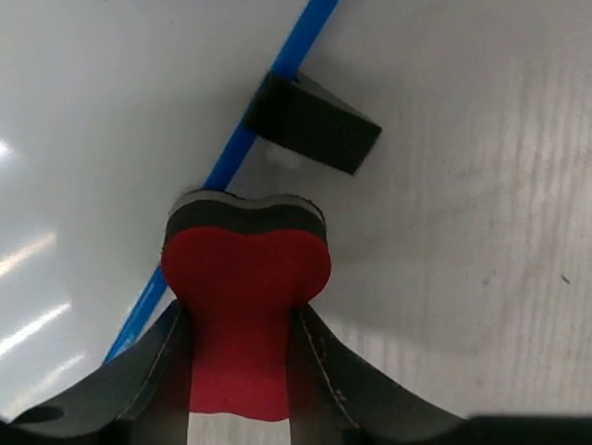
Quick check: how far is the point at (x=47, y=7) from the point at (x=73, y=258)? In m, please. 0.062
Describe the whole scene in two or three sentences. A dark gripper holds a red object with a black and grey layered end. Behind it is a glossy white surface with a blue strip along its edge, and a black wedge-shaped piece sits by the strip. The surface on the right is pale with faint streaks.
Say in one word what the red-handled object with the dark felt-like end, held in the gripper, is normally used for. Erasing
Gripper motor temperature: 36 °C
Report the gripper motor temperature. 36 °C
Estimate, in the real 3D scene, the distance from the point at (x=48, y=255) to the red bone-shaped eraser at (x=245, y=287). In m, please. 0.053
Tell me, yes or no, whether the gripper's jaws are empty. No, they're holding something.
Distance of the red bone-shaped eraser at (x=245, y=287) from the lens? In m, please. 0.132
